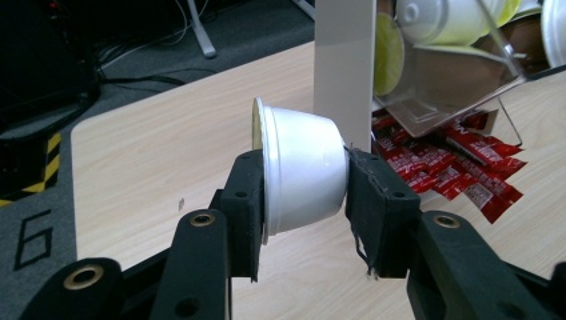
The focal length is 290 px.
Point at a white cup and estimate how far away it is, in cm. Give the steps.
Location: (298, 136)
Endpoints: (296, 111), (308, 223)
Span in pixels = sqrt((308 - 296)**2 + (223 - 111)**2) = 113 px
Physical span ~ 4.1 cm
Depth = focal length * physical span / span in pixels = 290 * 4.1 / 113 = 10.5 cm
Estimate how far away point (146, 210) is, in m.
0.32
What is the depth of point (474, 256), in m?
0.06
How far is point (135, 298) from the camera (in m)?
0.06
